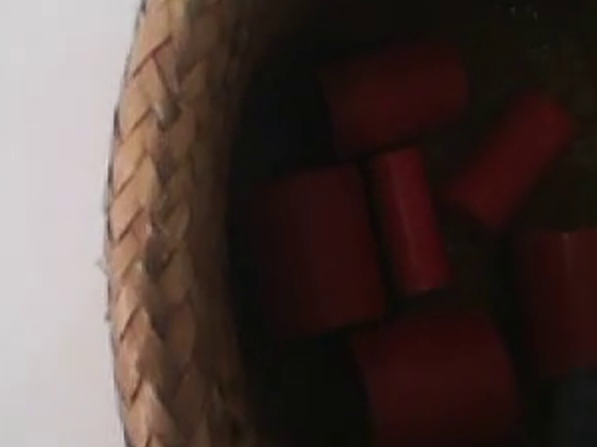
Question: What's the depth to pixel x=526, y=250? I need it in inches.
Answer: In this image, the depth of pixel x=526, y=250 is roughly 15.4 inches.

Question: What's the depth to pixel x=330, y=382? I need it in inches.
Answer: In this image, the depth of pixel x=330, y=382 is roughly 15.2 inches.

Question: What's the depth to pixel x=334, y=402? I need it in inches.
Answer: In this image, the depth of pixel x=334, y=402 is roughly 15.1 inches.

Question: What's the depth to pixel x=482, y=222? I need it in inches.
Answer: In this image, the depth of pixel x=482, y=222 is roughly 15.4 inches.

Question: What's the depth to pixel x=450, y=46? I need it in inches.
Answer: In this image, the depth of pixel x=450, y=46 is roughly 14.8 inches.

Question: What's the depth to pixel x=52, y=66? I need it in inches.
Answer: In this image, the depth of pixel x=52, y=66 is roughly 15.2 inches.

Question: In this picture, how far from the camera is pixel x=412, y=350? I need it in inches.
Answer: Relative to the camera, pixel x=412, y=350 sits at a depth of 13.9 inches.

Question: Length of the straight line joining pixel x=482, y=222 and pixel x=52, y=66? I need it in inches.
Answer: The direct distance between pixel x=482, y=222 and pixel x=52, y=66 works out to 7.1 inches.

